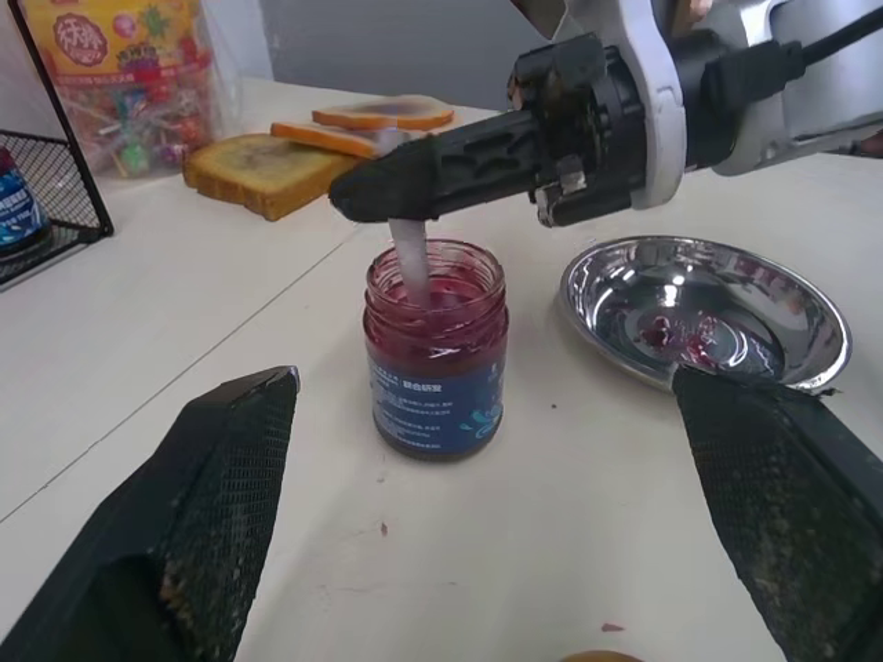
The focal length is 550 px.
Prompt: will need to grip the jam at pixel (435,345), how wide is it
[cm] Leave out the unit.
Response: 5.4

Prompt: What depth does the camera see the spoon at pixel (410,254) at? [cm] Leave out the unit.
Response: 19.5

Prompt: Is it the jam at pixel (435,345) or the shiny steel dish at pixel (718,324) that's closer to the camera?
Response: jam

